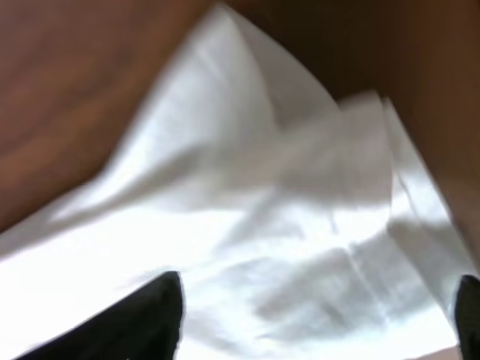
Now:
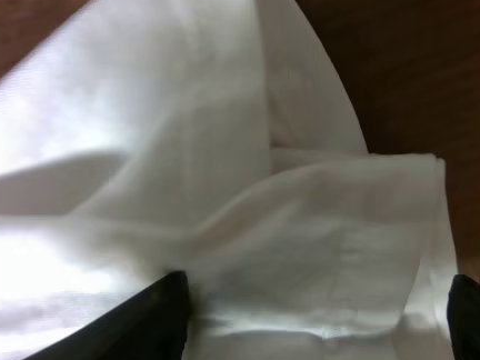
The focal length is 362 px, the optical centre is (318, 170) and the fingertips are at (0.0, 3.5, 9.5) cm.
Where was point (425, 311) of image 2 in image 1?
[408, 209]
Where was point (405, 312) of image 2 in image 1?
[392, 212]
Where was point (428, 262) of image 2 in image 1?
[397, 166]
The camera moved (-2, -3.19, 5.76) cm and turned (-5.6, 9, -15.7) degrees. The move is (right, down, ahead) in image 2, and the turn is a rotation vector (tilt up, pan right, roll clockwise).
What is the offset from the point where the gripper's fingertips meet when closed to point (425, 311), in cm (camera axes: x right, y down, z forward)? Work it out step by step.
Match in image 1: (408, 209)
Lens distortion: small
With the camera's turn undone = (408, 209) rotated by (5.6, -9, 15.7) degrees = (341, 188)
Parallax in y = 188 − 311 = -123 px
Pixels from centre = 188 − 170 = 18 px
Depth = (focal length × move down − pixels from centre × move ahead) ÷ parallax = (362 × (-3.19) − 18 × 5.76) ÷ (-123) = (-1154.78 − 103.68) ÷ (-123) = -1258.46 ÷ (-123) = 10.2 cm
Right of the camera = (x − centre x) × depth ÷ focal length = (425 − 318) × 10.2 ÷ 362 = 3.0 cm
Down from the camera = (y − centre y) × depth ÷ focal length = (311 − 170) × 10.2 ÷ 362 = 4.0 cm
Offset = (right, down, depth) − fingertips = (3.0, 4.0, 10.2) − (0.0, 3.5, 9.5) = (3.0, 0.5, 0.7) cm
Between the fingers? maybe
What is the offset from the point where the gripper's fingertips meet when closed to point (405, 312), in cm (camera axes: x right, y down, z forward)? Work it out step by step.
Match in image 1: (392, 212)
Lens distortion: small
With the camera's turn undone = (392, 212) rotated by (5.6, -9, 15.7) degrees = (325, 187)
Parallax in y = 187 − 312 = -125 px
Pixels from centre = 187 − 170 = 17 px
Depth = (focal length × move down − pixels from centre × move ahead) ÷ parallax = (362 × (-3.19) − 17 × 5.76) ÷ (-125) = (-1154.78 − 97.92) ÷ (-125) = -1252.7 ÷ (-125) = 10.0 cm
Right of the camera = (x − centre x) × depth ÷ focal length = (405 − 318) × 10.0 ÷ 362 = 2.4 cm
Down from the camera = (y − centre y) × depth ÷ focal length = (312 − 170) × 10.0 ÷ 362 = 3.9 cm
Offset = (right, down, depth) − fingertips = (2.4, 3.9, 10.0) − (0.0, 3.5, 9.5) = (2.4, 0.4, 0.5) cm
Between the fingers? maybe
